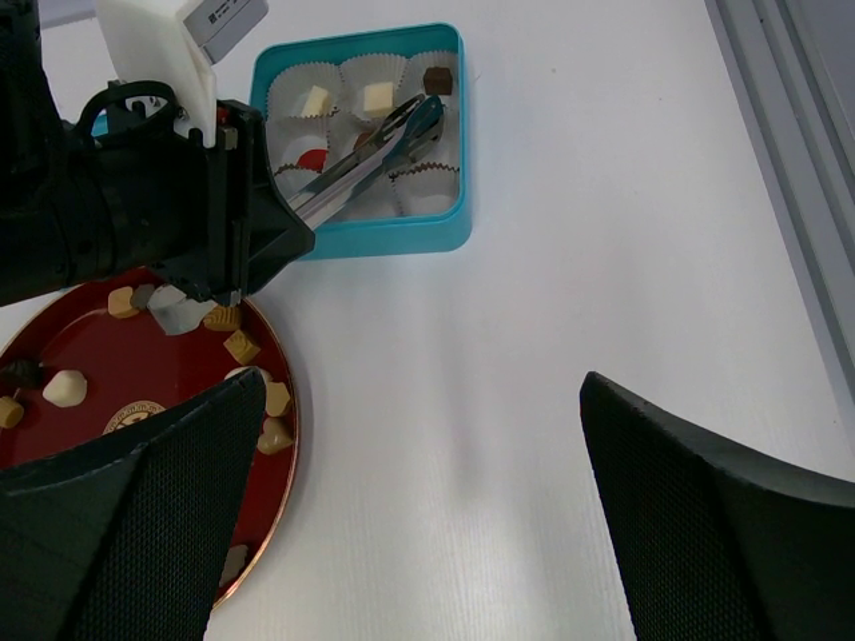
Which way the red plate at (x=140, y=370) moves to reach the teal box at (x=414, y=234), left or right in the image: right.
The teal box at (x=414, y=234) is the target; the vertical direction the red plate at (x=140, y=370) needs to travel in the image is up.
